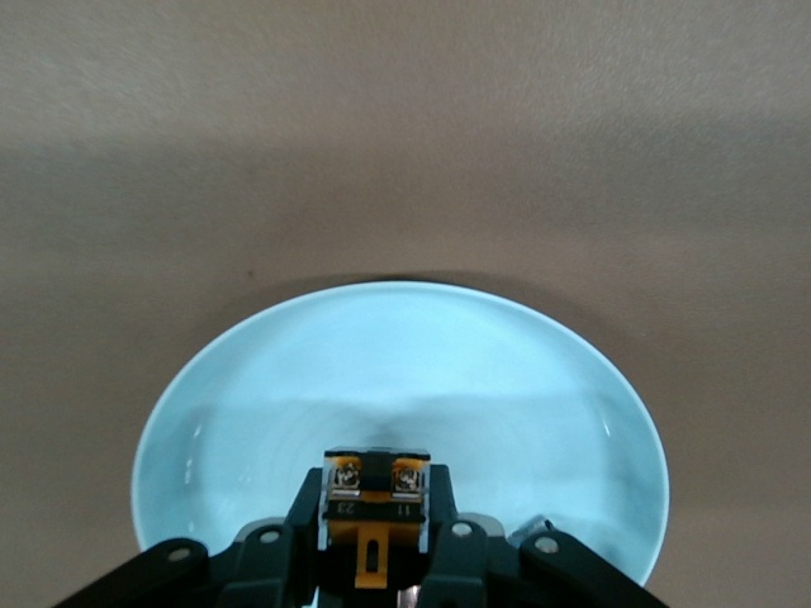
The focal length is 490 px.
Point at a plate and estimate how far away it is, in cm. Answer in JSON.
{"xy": [463, 374], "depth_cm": 16.8}
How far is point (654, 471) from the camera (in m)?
0.165
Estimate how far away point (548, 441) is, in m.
0.177
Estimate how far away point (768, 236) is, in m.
0.154
